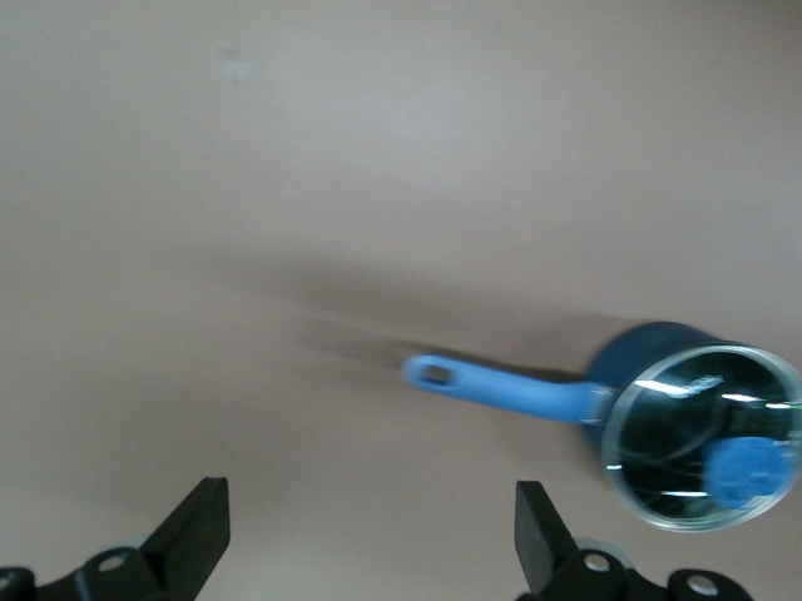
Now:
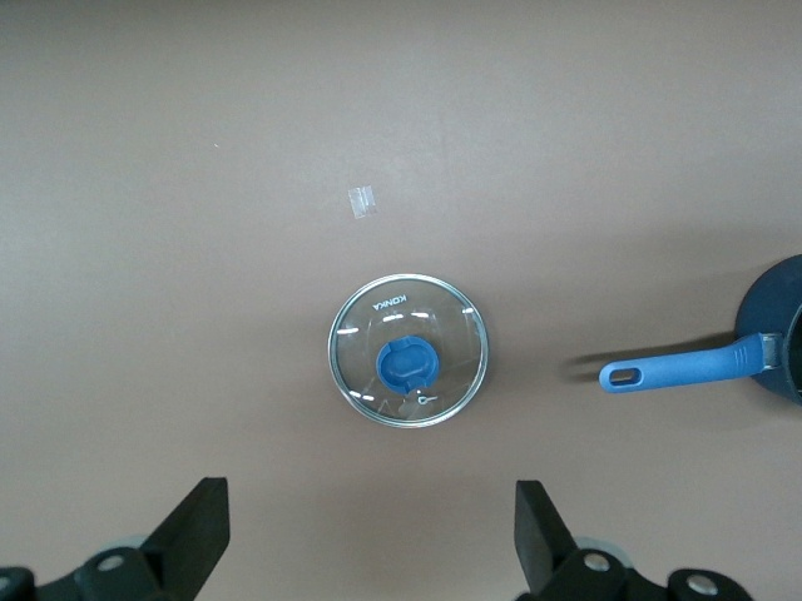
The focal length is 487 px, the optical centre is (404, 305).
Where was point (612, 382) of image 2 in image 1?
[420, 376]
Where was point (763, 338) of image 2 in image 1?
[594, 389]
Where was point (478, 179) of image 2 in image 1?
[378, 98]
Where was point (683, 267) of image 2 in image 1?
[558, 289]
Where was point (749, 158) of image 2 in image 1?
[667, 202]
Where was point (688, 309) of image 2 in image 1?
[545, 335]
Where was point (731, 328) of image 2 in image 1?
[577, 370]
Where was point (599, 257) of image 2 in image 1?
[477, 242]
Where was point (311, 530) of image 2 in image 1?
[49, 422]
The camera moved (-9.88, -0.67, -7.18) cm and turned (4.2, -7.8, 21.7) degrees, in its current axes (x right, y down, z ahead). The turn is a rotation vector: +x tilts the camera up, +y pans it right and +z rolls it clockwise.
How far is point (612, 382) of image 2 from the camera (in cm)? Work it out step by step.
Same point in image 1: (420, 376)
Lens distortion: small
Without the rotation = (420, 376) rotated by (-4.2, 7.8, -21.7) degrees = (519, 390)
Shift in x = 519 - 612 = -93 px
Pixels from centre = 519 - 404 = 115 px
Depth = (focal length * move right - pixels from centre * move ahead) / shift = (487 * (-9.88) - 115 * (-7.18)) / (-93) = (-4811.56 - (-825.7)) / (-93) = -3985.86 / (-93) = 42.9 cm
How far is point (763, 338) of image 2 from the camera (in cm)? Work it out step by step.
Same point in image 1: (594, 389)
Lens distortion: small
Without the rotation = (594, 389) rotated by (-4.2, 7.8, -21.7) degrees = (703, 337)
Shift in x = 703 - 763 = -60 px
Pixels from centre = 703 - 404 = 299 px
Depth = (focal length * move right - pixels from centre * move ahead) / shift = (487 * (-9.88) - 299 * (-7.18)) / (-60) = (-4811.56 - (-2146.82)) / (-60) = -2664.74 / (-60) = 44.4 cm
